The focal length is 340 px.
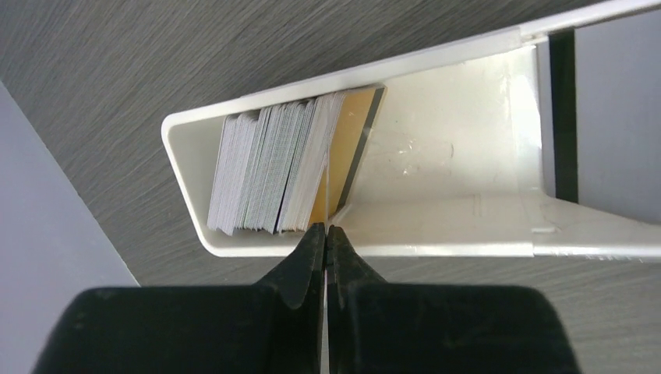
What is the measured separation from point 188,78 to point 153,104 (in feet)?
0.161

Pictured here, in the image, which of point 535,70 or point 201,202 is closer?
point 535,70

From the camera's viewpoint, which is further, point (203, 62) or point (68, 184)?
point (68, 184)

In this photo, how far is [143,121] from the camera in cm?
30.2

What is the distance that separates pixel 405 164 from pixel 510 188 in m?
0.064

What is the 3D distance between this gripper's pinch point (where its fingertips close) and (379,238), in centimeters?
4.4

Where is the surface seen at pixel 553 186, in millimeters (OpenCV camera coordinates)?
(126, -1, 188)

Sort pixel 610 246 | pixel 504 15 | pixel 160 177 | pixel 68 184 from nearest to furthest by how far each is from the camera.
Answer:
pixel 610 246
pixel 504 15
pixel 160 177
pixel 68 184

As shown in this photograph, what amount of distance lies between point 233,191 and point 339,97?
8.2 cm

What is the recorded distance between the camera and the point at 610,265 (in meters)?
0.195

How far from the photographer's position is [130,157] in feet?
1.068

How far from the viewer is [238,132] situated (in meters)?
0.181

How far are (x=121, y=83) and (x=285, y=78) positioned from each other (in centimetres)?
16.8

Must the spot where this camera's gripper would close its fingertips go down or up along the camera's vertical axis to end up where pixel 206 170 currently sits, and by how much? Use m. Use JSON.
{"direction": "up", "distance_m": 0.029}

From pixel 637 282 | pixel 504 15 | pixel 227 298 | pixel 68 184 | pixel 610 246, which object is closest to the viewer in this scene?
pixel 227 298

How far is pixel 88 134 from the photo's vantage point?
0.339 metres

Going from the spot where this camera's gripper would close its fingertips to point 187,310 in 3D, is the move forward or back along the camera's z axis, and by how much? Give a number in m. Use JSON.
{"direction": "back", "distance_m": 0.117}

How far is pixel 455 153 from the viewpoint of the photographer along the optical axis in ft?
0.677

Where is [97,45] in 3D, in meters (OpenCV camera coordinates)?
(-0.202, -0.124, 0.290)

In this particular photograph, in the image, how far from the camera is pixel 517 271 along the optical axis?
218 mm

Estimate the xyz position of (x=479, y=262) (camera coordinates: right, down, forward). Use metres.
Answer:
(0.101, 0.050, 0.226)

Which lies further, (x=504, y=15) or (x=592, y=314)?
(x=592, y=314)

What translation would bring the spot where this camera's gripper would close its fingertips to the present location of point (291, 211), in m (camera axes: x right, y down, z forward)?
(-0.018, -0.005, 0.034)

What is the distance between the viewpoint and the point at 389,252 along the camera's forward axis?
0.561ft

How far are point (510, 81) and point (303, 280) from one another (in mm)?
165

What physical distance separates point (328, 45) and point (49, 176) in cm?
38.1

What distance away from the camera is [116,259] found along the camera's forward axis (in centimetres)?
40.2
